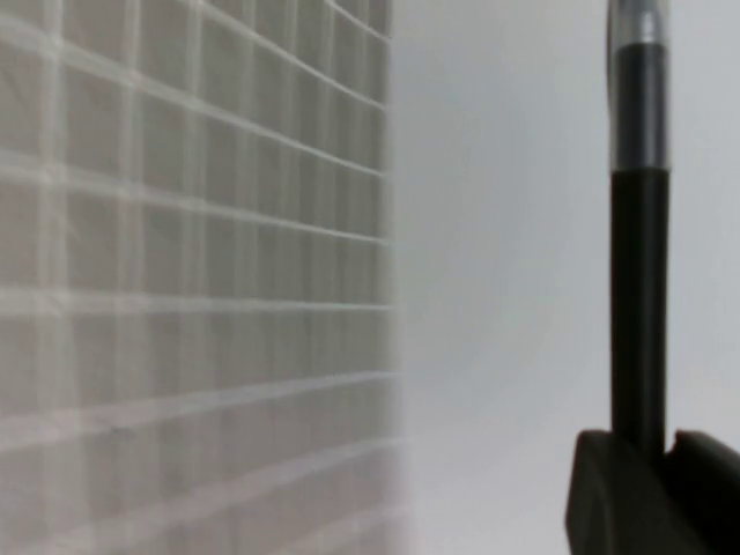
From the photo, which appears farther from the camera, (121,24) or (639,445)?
(121,24)

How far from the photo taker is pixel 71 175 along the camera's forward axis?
0.922 ft

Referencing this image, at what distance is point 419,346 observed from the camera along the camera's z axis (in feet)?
1.51

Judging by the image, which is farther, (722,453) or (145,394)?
(145,394)

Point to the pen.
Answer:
[638, 289]

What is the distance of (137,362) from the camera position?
12.11 inches

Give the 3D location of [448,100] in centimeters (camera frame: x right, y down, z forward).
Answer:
(5.1, -12.3, 44.9)

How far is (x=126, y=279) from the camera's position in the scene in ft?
1.00

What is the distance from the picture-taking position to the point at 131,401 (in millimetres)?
304

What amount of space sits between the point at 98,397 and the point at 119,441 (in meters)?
0.02

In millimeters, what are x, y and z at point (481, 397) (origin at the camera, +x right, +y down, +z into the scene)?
(72, 67, 446)

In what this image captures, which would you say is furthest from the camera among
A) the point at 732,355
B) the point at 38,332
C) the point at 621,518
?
the point at 732,355

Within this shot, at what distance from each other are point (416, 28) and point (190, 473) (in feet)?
1.02

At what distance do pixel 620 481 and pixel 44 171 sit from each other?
0.810 ft

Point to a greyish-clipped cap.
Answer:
(638, 105)

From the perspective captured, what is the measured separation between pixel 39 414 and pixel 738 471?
0.24m

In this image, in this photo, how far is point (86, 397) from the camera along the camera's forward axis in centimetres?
28.4

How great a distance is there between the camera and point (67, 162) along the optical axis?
28.0cm

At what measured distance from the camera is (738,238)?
15.07 inches
